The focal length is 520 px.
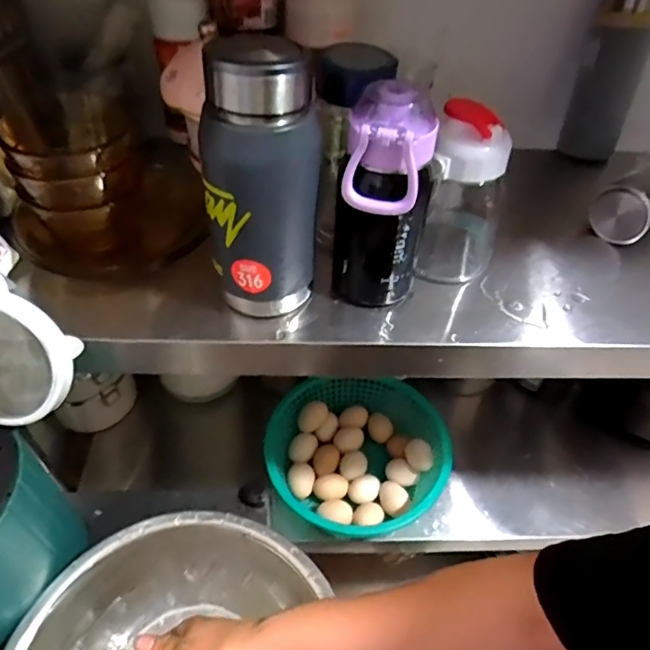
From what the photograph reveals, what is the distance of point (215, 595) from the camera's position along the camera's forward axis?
54.8 centimetres

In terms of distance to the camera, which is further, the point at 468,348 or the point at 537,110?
the point at 537,110

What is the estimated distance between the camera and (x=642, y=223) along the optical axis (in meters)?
0.560

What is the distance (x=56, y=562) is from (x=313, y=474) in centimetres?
40.8

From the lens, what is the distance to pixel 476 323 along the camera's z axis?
19.18 inches

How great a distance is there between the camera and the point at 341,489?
81.7cm

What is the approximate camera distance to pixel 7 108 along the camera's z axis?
1.705 feet

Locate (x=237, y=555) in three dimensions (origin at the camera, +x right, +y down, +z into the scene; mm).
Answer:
(-90, 237, 540)

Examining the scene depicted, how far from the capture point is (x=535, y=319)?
49.4 centimetres

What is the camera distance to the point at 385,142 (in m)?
0.381

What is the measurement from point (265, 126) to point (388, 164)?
9.7 cm

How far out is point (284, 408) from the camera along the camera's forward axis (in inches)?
33.38

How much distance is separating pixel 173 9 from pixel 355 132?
34.5 centimetres

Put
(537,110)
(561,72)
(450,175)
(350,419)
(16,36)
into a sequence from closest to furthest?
(450,175)
(16,36)
(561,72)
(537,110)
(350,419)

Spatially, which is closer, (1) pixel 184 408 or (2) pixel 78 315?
(2) pixel 78 315

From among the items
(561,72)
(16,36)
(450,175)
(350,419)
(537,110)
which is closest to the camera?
(450,175)

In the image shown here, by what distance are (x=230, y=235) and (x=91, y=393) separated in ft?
1.786

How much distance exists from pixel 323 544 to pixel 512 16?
76.5 centimetres

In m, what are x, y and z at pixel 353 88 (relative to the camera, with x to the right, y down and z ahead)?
(0.024, -0.197, 0.437)

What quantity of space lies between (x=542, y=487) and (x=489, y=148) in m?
0.629

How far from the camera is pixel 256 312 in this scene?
48.5 centimetres

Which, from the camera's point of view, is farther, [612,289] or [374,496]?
[374,496]

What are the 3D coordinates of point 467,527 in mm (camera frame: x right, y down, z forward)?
(280, 399, 1032)
